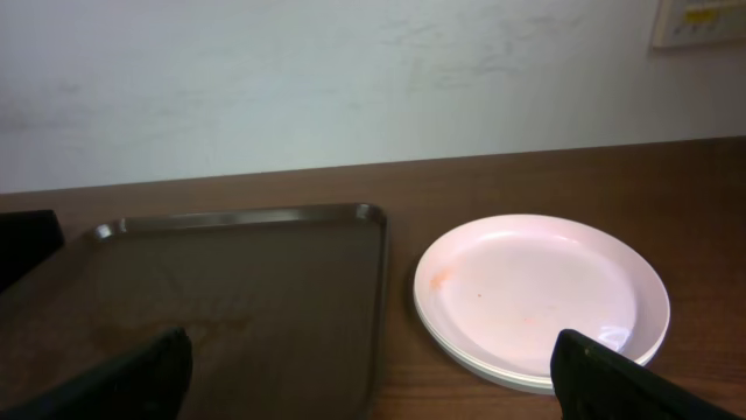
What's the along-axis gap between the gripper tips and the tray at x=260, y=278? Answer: 25.7 centimeters
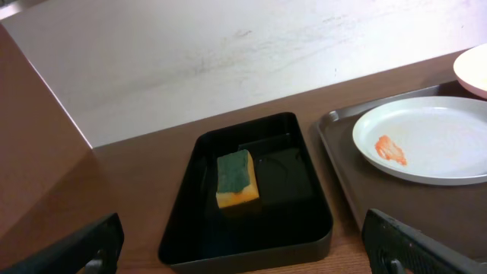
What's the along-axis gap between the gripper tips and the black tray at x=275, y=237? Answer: 13.6 centimeters
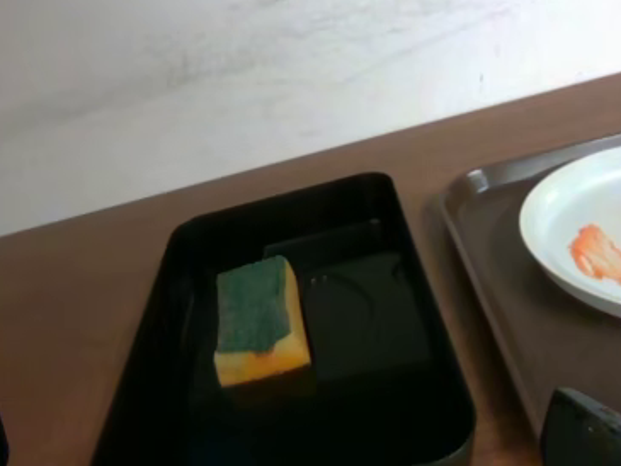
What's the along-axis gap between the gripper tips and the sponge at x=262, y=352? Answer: 19.5 centimeters
